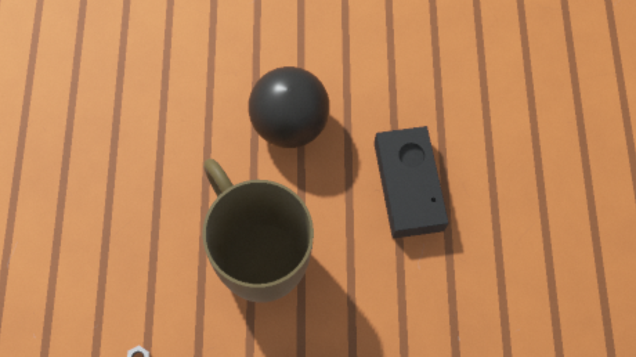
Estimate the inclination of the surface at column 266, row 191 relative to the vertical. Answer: 1 deg
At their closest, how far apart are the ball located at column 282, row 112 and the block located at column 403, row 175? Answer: 4 cm
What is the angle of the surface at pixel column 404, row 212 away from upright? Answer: 90 deg
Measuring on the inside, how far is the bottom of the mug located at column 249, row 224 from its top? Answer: 9 cm
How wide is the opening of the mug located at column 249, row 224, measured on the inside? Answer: 7 cm
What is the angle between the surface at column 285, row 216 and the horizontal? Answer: 84 deg
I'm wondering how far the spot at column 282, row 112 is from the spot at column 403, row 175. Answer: 11 cm
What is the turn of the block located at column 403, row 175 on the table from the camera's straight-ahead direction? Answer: 13 deg
